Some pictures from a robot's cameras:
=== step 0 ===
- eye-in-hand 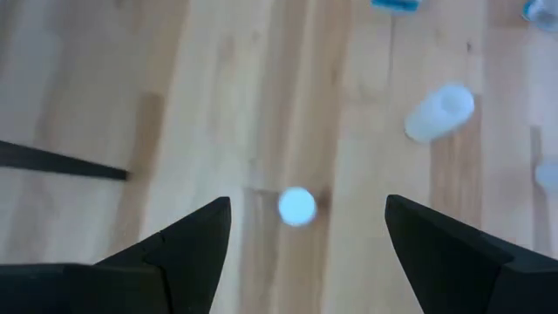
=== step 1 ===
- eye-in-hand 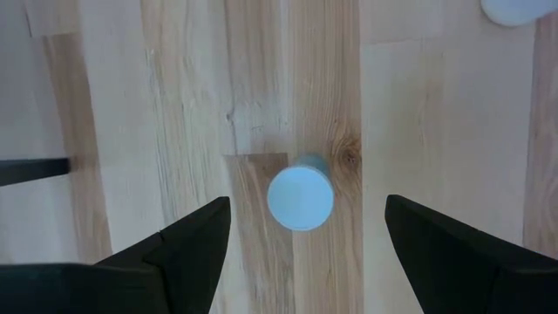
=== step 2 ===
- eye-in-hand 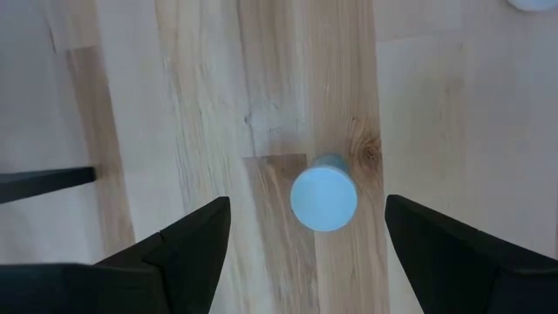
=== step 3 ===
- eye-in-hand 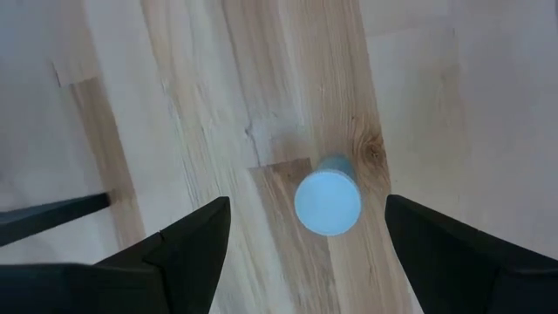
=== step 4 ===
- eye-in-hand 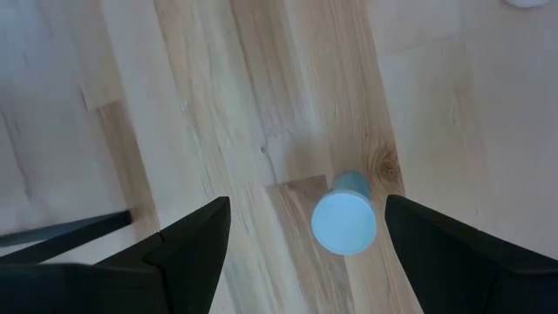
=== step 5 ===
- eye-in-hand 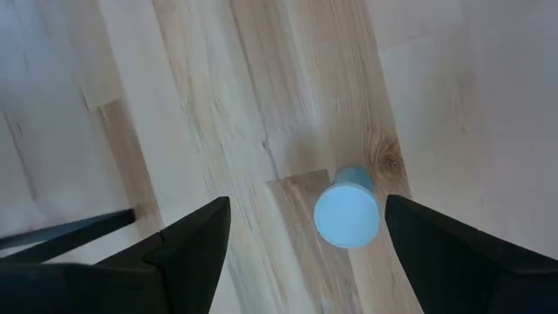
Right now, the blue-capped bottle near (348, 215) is 1.7 centimeters from the gripper tips.
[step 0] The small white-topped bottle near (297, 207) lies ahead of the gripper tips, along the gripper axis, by 8.1 centimeters.
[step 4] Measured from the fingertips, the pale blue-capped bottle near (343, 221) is 1.6 centimeters away.
